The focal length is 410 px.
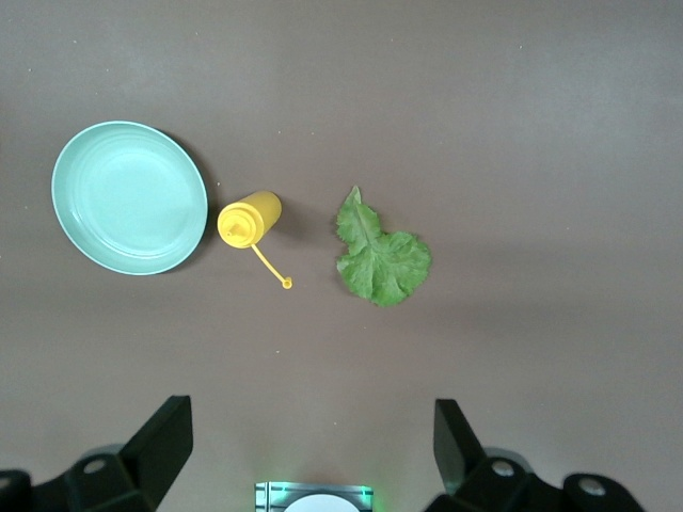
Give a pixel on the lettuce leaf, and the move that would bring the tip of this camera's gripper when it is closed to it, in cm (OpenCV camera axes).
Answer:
(380, 257), offset (6.0, -6.0, 40.0)

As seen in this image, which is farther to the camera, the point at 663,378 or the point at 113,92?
the point at 663,378

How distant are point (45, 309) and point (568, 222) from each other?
29.60 inches

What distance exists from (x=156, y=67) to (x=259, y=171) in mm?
176

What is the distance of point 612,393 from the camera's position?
63.3cm

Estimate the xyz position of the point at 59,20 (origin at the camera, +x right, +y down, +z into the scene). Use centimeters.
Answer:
(-34.3, -28.6, 49.4)

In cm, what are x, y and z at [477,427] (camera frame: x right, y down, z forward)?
(21.1, 26.8, 64.9)

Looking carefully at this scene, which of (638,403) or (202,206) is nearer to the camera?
(202,206)

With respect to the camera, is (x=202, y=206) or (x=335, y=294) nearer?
(x=202, y=206)

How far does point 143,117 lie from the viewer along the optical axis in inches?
20.62

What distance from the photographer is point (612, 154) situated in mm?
536

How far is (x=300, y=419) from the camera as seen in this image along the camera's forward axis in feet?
2.119

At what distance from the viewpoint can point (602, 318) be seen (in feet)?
1.965

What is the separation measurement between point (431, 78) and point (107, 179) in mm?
438

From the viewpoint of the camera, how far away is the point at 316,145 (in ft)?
1.750

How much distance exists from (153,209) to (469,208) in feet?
1.390

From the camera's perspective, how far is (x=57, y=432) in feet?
2.133

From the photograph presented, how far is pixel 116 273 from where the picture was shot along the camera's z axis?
1.902 feet
